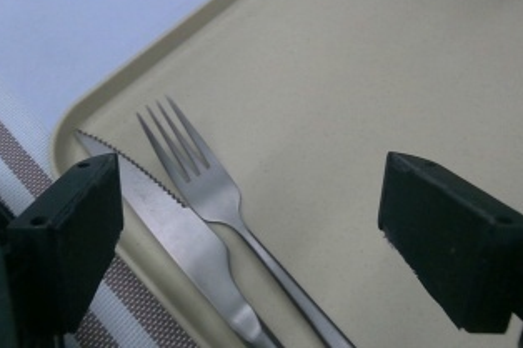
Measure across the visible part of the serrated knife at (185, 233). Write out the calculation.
True span ≈ 2.1 cm
Edges: (165, 250), (201, 220)
Span in pixels = √((201 − 165)² + (250 − 220)²) = 47 px
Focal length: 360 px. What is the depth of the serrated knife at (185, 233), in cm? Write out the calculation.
Distance = focal length × true span / span in pixels = 360 × 2.1 / 47 = 16.1 cm
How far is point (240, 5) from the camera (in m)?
0.227
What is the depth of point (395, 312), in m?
0.152
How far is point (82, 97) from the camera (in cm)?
18.8
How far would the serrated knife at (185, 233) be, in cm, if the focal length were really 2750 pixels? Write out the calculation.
Distance = focal length × true span / span in pixels = 2750 × 2.1 / 47 = 122.9 cm
